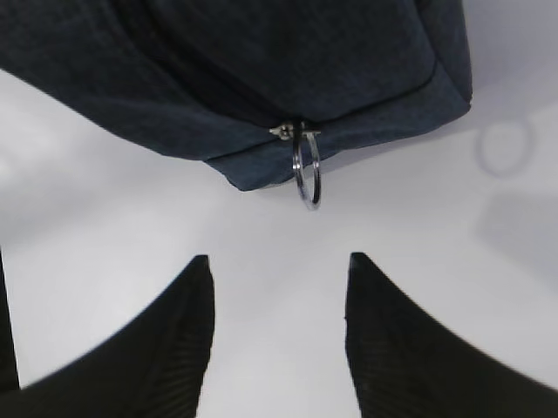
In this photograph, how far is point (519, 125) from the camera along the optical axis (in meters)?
0.228

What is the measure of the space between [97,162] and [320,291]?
17.8 centimetres

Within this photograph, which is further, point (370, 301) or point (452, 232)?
point (452, 232)

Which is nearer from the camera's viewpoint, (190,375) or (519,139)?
(190,375)

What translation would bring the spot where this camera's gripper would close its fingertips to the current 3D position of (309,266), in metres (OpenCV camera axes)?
(0.018, 0.017, 0.130)

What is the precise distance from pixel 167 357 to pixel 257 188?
176mm

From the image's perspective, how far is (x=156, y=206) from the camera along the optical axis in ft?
0.940

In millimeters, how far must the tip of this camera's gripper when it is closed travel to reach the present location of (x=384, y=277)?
33

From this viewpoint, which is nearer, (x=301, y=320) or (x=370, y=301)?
(x=370, y=301)

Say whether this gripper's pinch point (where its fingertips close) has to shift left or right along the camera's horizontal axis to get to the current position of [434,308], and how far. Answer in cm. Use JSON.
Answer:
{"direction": "right", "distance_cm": 8.2}

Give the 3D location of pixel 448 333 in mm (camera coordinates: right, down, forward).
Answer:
(31, 26, 80)

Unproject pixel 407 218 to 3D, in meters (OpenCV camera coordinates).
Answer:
(0.070, 0.014, 0.238)

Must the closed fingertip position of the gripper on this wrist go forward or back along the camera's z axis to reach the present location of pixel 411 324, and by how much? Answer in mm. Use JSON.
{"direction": "back", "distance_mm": 39}

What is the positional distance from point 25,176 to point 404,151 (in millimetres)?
264

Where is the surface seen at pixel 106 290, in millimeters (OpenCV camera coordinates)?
(-116, 65, 286)

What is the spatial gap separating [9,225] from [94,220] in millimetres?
70

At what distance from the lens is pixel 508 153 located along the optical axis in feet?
0.747

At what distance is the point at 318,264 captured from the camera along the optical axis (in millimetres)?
250

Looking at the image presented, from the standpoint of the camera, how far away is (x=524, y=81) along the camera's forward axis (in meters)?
0.230

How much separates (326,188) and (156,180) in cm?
11.7

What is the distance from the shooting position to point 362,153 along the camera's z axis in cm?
25.1

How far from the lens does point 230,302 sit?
26.2 centimetres

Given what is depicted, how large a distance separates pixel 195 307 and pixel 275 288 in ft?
0.533

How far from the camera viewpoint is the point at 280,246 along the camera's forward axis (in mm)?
258

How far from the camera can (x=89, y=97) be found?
0.385 ft
